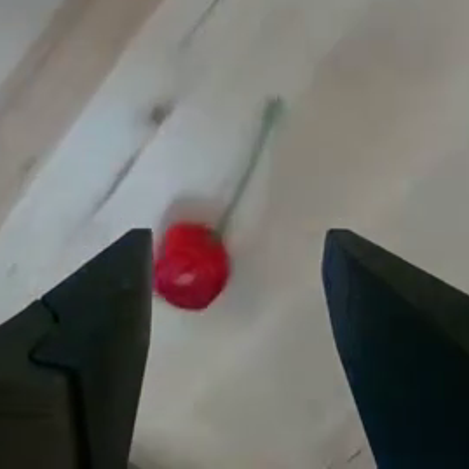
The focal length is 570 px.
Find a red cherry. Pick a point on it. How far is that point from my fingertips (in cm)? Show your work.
Where the fingertips would meet: at (250, 259), depth ≈ 11.0 cm
Red cherry: at (190, 258), depth ≈ 15.4 cm
Forward = object depth − fingertip depth = 15.4 − 11.0 = 4.4 cm
Right of the fingertips ≈ -1.2 cm
Down from the fingertips ≈ 0.8 cm
Distance = √(forward² + right² + down²) = √(4.4² + (-1.2)² + 0.8²) = 4.6 cm
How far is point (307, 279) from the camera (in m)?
0.174
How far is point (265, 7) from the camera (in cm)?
14.4
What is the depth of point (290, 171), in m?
0.161
